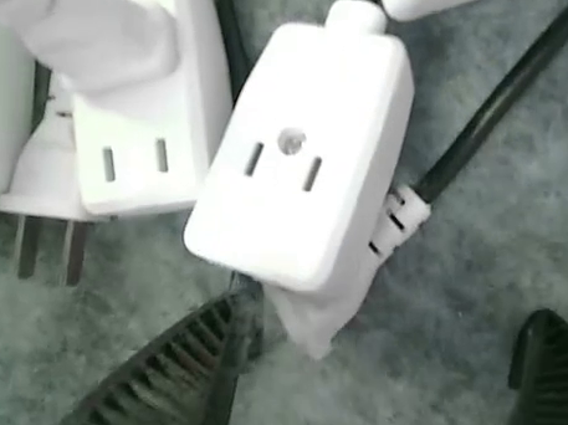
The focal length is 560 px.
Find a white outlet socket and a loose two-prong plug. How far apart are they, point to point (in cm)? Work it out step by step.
White outlet socket: at (305, 154), depth: about 10.0 cm
Loose two-prong plug: at (39, 179), depth: about 12.6 cm
Offset in the image plane: about 6.0 cm
Depth offset = 12.6 - 10.0 = 2.6 cm
Straight-line distance = sqrt(offset in the image plane^2 + depth offset^2) = sqrt(6.0^2 + 2.6^2) = 6.5 cm
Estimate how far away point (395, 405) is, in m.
0.125
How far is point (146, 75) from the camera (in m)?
0.107
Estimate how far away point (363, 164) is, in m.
0.097
